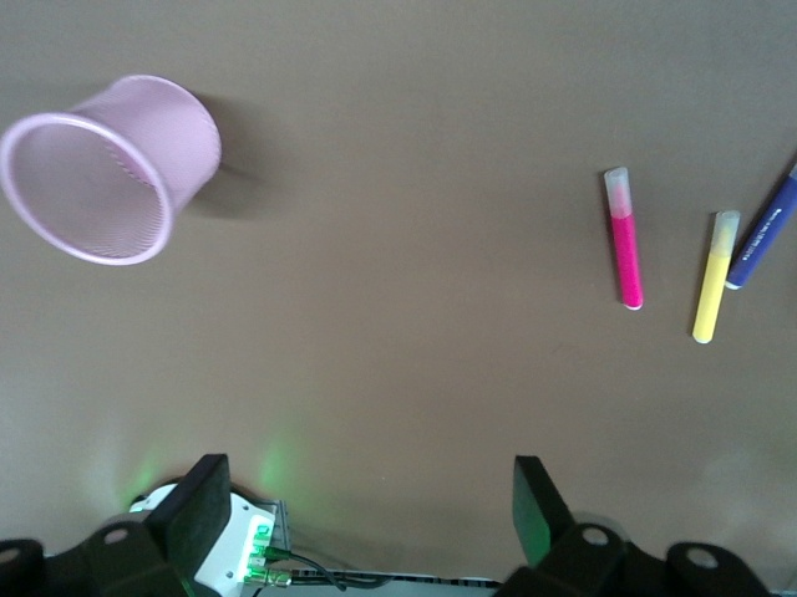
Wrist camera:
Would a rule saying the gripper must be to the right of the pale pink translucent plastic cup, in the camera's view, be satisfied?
Yes.
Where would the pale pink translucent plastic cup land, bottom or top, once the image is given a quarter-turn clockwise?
Top.
